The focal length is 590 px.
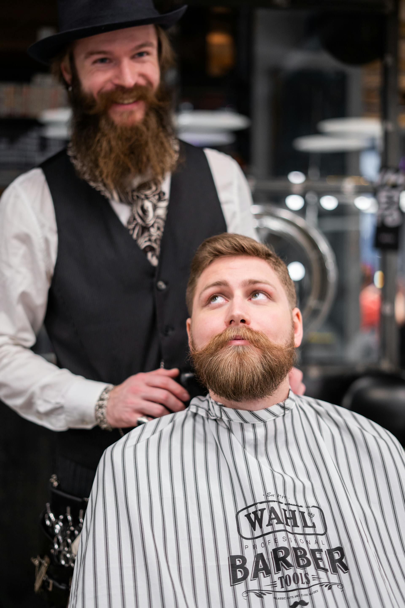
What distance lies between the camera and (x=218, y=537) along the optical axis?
1.29 meters

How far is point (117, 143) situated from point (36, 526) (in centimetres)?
191

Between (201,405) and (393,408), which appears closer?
(201,405)

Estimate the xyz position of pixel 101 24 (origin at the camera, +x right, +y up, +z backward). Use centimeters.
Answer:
(-28, 76, -160)

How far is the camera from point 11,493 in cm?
277

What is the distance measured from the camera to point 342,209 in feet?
13.5

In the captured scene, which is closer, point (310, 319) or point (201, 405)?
point (201, 405)

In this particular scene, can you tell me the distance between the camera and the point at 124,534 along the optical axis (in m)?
1.29

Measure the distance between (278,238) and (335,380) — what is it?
3.51 feet

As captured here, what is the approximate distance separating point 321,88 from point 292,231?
4.21ft

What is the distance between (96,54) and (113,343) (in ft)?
2.75

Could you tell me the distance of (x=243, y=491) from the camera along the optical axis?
1357 mm

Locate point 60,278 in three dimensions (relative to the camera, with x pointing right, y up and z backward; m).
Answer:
(-0.42, 0.08, -1.73)

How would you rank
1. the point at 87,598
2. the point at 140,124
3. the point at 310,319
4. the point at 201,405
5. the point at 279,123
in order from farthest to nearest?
1. the point at 279,123
2. the point at 310,319
3. the point at 140,124
4. the point at 201,405
5. the point at 87,598

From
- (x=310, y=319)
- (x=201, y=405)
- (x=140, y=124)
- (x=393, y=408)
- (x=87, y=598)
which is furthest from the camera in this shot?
(x=310, y=319)

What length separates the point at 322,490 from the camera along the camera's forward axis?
1.38 meters

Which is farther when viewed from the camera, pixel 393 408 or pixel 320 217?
pixel 320 217

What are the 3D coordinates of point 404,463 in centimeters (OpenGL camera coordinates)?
(50, -40, -145)

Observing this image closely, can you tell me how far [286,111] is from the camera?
179 inches

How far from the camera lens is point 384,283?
331 centimetres

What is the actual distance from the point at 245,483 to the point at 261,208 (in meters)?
2.50

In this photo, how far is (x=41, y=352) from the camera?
363 cm

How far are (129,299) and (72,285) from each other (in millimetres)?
171
